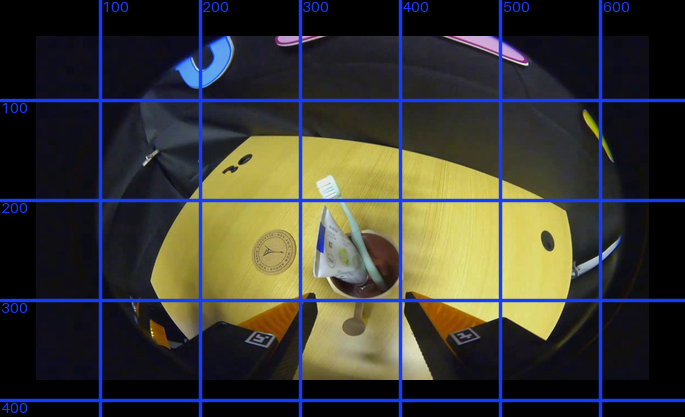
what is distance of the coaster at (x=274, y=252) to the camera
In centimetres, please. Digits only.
28.6
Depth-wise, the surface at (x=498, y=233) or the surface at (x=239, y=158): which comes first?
surface at (x=498, y=233)
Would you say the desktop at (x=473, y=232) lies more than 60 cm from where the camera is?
No
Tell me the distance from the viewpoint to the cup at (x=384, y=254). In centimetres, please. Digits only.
18.0
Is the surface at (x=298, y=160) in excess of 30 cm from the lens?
Yes
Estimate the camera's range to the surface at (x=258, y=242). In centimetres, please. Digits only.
30.6
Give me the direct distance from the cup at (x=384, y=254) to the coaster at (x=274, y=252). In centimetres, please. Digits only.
19.8
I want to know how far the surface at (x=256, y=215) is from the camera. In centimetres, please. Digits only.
34.8
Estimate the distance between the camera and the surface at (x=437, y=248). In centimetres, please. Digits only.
23.6
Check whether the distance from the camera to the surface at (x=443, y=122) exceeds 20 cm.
Yes
